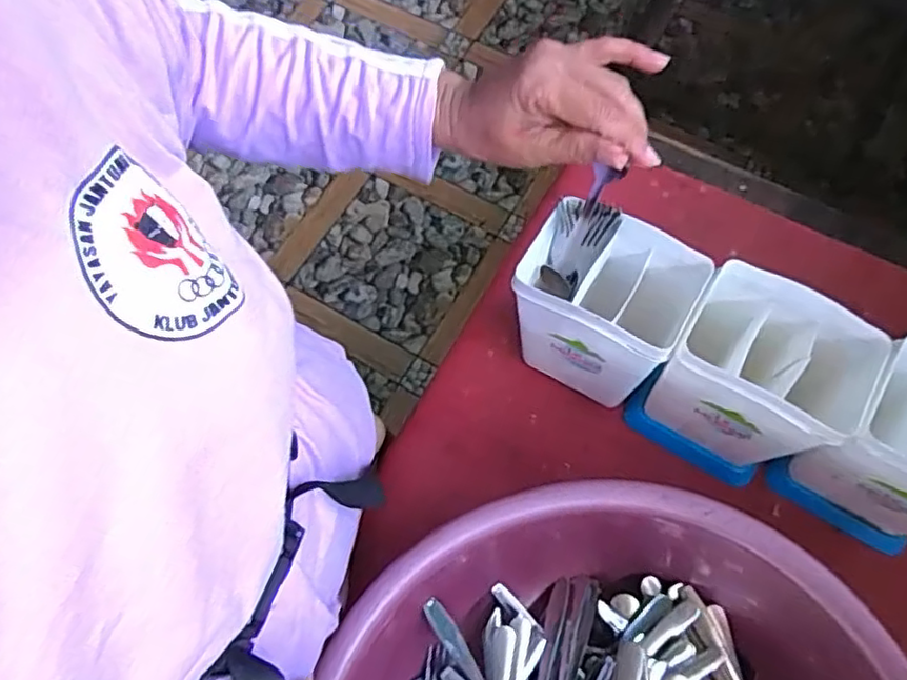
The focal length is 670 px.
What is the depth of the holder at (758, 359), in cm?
52.1
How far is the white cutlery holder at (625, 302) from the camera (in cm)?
54.6
